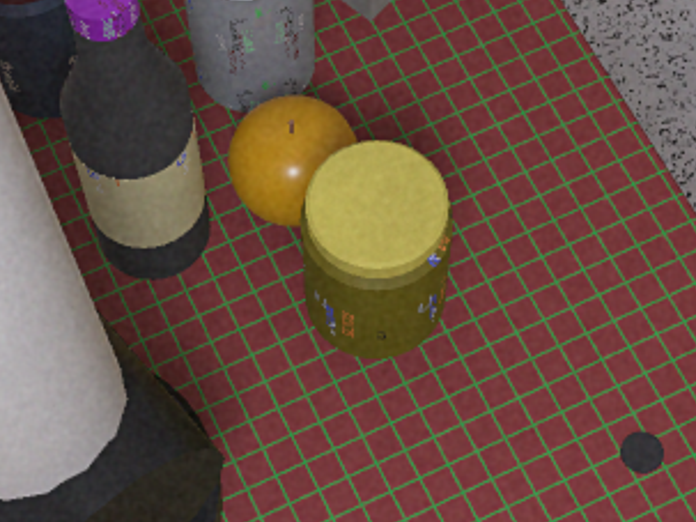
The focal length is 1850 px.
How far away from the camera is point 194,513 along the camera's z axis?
0.84 meters

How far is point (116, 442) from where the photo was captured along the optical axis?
29.80 inches

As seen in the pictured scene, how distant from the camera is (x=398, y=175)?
86.1 cm

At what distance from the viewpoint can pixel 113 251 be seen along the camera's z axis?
0.94 meters

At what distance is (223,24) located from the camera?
3.016 ft

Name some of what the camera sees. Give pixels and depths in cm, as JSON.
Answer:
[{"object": "jar", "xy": [375, 249], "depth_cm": 84.6}, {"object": "coin", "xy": [642, 451], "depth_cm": 92.1}]
